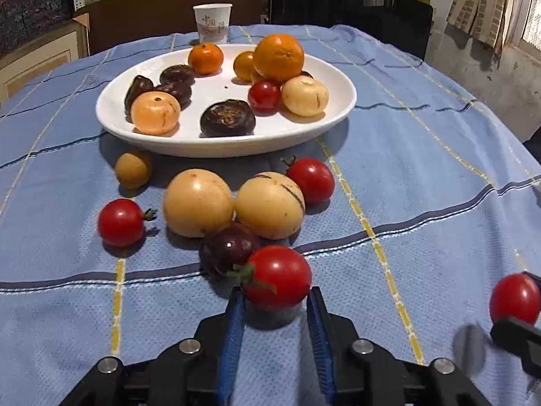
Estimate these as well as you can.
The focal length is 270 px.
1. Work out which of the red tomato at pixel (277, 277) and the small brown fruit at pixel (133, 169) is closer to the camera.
The red tomato is nearer the lens.
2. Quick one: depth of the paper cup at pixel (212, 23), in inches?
14.9 in or so.
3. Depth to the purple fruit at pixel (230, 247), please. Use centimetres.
12.7 cm, roughly.
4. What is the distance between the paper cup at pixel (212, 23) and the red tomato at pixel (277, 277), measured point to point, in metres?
Just about 0.485 m.
